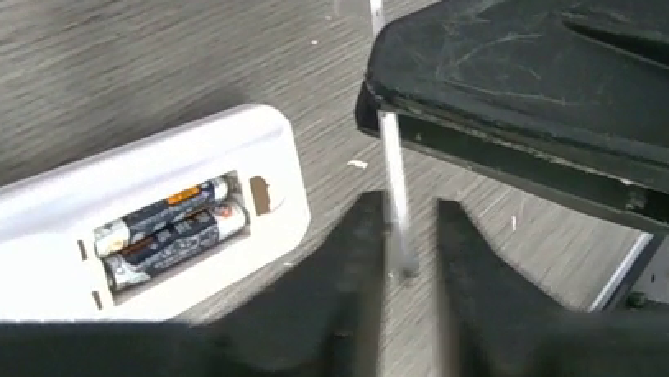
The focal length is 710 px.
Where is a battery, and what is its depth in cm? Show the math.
Position in the image: (150, 219)
Opposite edges: (94, 245), (228, 185)
Size in pixels = √((228 - 94)² + (245 - 185)²) = 147 px
Actual size ≈ 4.0 cm
Distance from the camera = focal length × actual size / size in pixels = 710 × 4.0 / 147 = 19.3 cm
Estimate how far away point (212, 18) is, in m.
0.223
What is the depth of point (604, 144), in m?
0.120
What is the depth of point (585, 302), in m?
0.443
